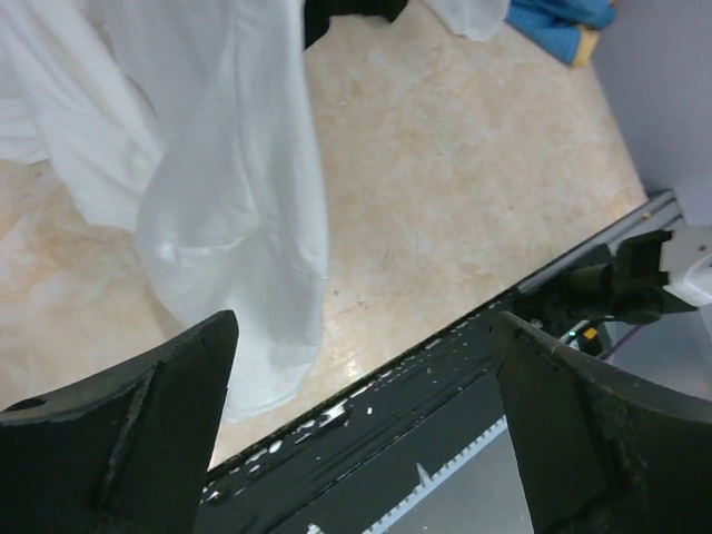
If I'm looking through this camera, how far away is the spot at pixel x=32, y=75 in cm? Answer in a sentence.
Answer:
The depth is 34.2 centimeters.
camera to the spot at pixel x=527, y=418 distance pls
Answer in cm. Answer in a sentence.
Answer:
That's 11.6 centimeters.
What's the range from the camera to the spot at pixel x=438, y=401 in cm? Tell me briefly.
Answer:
About 45.8 centimeters from the camera.
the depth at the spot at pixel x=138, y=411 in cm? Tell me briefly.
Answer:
Somewhere near 8.6 centimeters.
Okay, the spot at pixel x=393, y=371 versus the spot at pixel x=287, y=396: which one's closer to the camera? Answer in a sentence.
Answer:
The spot at pixel x=287, y=396 is the nearer one.
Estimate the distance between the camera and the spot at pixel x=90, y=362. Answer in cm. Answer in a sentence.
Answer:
It's 33.2 centimeters away.
